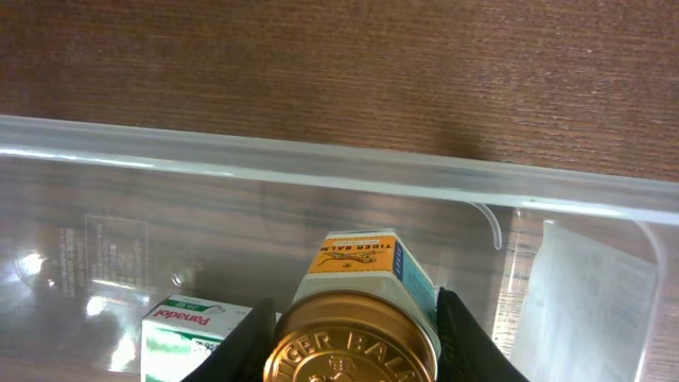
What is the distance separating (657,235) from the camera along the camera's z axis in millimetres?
148

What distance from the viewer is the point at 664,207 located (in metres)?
0.15

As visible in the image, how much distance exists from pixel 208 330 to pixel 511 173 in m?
0.14

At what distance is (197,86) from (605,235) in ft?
0.62

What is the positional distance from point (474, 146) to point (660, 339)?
0.12m

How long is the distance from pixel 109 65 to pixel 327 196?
0.371 feet

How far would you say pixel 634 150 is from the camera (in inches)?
5.70

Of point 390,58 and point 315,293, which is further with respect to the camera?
point 390,58

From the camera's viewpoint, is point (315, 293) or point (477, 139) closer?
point (315, 293)

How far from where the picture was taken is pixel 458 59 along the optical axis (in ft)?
0.47

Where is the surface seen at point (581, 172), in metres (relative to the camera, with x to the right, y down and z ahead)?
(0.106, -0.007, 0.147)

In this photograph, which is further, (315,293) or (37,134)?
(37,134)

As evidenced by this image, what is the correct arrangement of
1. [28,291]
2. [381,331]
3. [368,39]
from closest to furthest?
[381,331]
[368,39]
[28,291]

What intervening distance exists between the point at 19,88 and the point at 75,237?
0.236 ft

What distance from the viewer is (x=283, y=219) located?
0.512ft

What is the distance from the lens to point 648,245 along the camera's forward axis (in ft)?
0.49

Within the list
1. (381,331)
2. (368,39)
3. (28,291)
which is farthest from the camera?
(28,291)

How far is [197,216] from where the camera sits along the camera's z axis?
0.520 ft

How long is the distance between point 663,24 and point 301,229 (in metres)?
0.17

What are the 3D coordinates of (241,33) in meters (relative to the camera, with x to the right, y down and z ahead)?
(-0.041, -0.067, 0.147)

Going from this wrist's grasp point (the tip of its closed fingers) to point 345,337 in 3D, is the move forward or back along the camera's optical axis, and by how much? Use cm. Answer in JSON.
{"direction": "back", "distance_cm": 2.6}

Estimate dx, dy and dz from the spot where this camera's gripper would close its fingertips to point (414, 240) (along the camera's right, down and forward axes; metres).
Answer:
(0.035, -0.012, 0.059)

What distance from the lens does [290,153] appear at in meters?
0.15

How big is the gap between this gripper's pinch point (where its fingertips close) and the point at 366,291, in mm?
23

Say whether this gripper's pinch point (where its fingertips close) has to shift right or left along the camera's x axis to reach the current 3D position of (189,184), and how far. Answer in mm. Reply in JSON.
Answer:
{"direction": "left", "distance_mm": 67}

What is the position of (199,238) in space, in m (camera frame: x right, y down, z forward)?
(-0.063, 0.022, 0.160)

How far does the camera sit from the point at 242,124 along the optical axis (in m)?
0.15
